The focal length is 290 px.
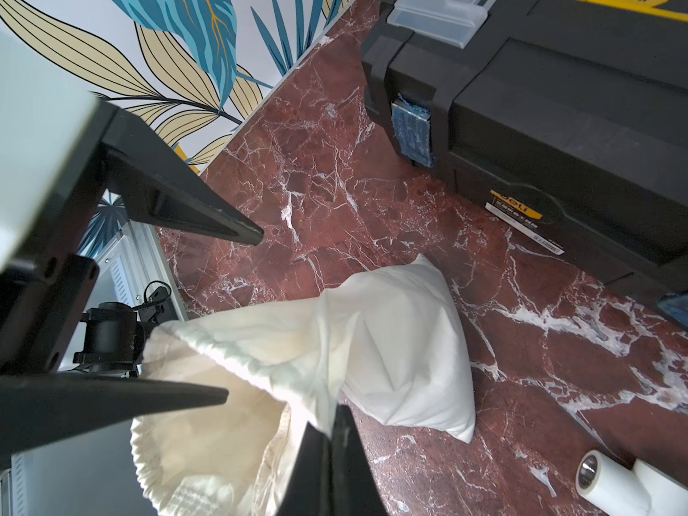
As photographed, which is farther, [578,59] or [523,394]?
[523,394]

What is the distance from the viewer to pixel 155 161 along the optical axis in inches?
4.81

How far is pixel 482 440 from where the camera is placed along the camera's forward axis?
0.314 metres

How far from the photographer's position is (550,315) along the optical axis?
0.317 m

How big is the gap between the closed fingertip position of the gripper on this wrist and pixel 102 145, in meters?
0.130

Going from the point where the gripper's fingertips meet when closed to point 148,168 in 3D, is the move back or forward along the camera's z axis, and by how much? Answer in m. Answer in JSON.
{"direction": "forward", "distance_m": 0.024}

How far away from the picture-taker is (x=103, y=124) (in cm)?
10.9

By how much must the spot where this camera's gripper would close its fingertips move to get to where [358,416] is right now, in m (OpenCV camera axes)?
(0.021, 0.133, 0.267)

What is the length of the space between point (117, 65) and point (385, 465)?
0.666 m

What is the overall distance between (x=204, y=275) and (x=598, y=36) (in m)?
0.547

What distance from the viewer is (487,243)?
0.355m

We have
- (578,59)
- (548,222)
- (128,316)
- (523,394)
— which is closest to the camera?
(578,59)

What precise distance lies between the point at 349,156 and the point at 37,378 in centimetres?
42.6

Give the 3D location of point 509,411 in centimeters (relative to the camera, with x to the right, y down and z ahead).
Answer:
(17.0, 14.8, 31.1)

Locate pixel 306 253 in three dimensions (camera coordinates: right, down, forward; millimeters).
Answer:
(-59, -8, 444)

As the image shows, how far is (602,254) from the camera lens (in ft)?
0.829

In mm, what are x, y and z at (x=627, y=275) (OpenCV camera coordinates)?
(233, 13, 253)

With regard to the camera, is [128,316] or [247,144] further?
[247,144]

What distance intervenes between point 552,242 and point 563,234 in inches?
1.30

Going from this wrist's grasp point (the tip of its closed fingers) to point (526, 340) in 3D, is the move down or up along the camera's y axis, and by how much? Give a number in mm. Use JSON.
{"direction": "down", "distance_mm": 32}

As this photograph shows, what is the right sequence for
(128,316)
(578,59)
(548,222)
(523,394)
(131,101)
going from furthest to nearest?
(131,101), (128,316), (523,394), (548,222), (578,59)

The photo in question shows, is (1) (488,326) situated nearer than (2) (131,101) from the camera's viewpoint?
Yes

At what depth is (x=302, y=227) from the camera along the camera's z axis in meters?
0.458

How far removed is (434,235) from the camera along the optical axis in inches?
14.93

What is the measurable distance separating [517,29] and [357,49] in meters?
0.362

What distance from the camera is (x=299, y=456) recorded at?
0.072m

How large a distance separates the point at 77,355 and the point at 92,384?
1.184 ft
